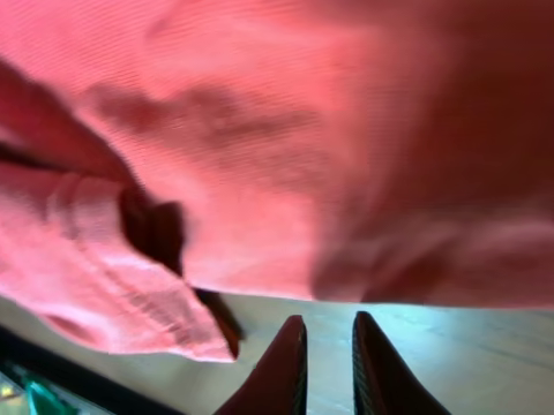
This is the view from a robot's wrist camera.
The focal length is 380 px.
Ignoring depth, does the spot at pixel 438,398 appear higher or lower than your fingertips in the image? lower
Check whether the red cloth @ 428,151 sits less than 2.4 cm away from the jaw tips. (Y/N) N
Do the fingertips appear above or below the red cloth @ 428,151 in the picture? below
